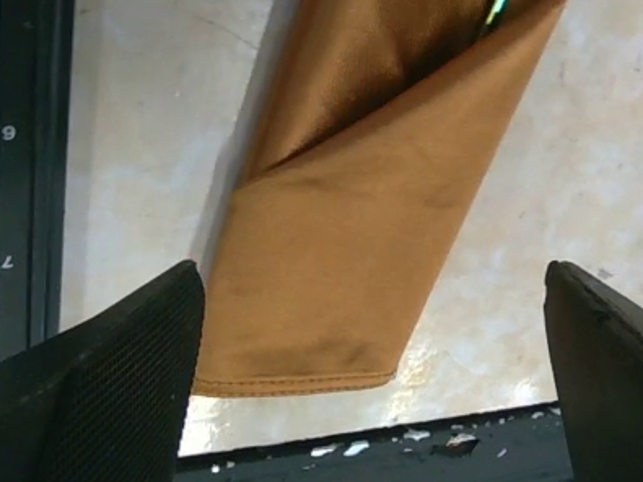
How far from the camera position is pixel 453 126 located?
0.223 metres

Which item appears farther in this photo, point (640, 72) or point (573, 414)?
point (640, 72)

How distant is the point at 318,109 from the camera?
0.670ft

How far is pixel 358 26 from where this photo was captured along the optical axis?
0.195 meters

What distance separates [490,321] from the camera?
12.19 inches

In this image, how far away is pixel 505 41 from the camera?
0.212 metres

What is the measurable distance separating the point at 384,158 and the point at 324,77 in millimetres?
34

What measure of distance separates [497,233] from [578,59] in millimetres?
75

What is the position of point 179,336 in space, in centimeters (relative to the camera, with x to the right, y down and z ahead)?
(-2.6, 1.7, 13.3)

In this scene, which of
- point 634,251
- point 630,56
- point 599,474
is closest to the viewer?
point 599,474

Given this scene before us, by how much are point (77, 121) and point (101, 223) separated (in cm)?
3.3

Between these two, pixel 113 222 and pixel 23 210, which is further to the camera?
pixel 113 222

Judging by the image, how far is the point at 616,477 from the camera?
106 mm

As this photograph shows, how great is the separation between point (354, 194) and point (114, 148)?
0.072m

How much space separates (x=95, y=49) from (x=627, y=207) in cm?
23.6

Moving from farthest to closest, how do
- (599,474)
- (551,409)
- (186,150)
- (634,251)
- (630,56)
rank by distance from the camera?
(551,409), (634,251), (630,56), (186,150), (599,474)

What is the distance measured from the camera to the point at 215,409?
27.0 centimetres

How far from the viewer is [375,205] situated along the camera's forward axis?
0.229 m

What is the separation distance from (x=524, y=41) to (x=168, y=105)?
0.364ft

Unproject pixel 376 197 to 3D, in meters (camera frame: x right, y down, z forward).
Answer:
(0.018, -0.014, 0.227)

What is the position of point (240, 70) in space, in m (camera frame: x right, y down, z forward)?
(-0.023, -0.049, 0.203)

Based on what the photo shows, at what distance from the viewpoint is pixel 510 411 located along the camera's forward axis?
0.352m

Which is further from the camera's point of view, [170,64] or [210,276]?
[210,276]
